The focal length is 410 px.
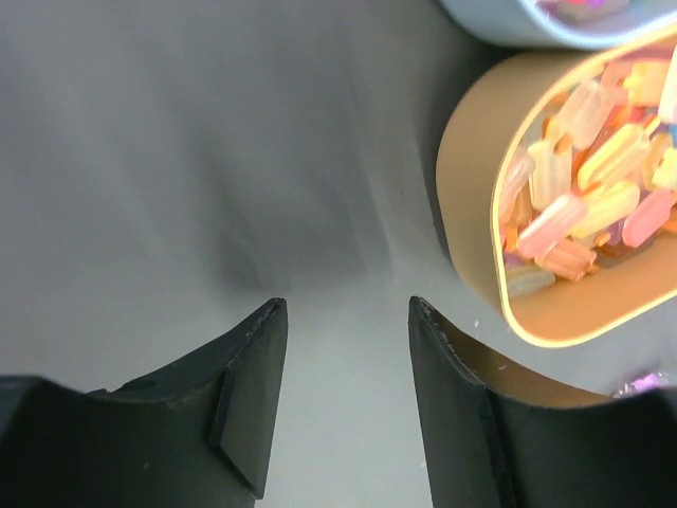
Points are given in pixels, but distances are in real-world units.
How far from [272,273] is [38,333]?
0.079m

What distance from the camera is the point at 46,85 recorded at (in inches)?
4.27

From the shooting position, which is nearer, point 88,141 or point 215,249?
point 88,141

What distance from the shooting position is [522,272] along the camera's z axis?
6.45 inches

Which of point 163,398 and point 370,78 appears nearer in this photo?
point 163,398

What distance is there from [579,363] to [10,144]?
0.273 m

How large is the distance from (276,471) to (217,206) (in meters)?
0.134

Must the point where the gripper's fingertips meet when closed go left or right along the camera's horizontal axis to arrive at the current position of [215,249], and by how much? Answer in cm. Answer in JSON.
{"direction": "left", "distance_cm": 4.5}

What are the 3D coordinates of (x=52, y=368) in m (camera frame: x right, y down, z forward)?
(-0.101, 0.040, 0.142)

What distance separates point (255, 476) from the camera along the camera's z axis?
0.336 feet

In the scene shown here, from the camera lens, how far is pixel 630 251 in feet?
0.577

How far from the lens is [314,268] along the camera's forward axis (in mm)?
156

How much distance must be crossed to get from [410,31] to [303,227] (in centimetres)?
7.3

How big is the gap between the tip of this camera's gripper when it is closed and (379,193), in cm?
4.3

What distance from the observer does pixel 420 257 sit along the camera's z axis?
169 millimetres

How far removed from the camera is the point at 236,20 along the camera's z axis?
0.115m

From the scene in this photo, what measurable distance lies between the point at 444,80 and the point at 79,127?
0.375 feet

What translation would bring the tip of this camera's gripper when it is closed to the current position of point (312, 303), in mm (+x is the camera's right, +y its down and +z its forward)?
(-13, 0, 13)

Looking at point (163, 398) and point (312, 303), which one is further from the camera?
point (312, 303)

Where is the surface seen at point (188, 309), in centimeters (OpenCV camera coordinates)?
(-5.6, 2.0, 14.8)

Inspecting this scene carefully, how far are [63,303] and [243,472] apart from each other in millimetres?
88

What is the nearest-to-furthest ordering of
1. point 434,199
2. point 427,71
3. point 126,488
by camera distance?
point 126,488 < point 427,71 < point 434,199

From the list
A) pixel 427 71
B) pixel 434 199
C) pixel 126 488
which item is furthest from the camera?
pixel 434 199

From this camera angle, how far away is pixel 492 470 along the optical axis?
0.062 metres

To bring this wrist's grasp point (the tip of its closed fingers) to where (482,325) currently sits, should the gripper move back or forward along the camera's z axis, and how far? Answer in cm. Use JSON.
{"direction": "forward", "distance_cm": 4.8}

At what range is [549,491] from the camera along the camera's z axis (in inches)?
2.03

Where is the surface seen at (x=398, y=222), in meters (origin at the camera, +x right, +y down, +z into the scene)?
(0.021, -0.012, 0.159)
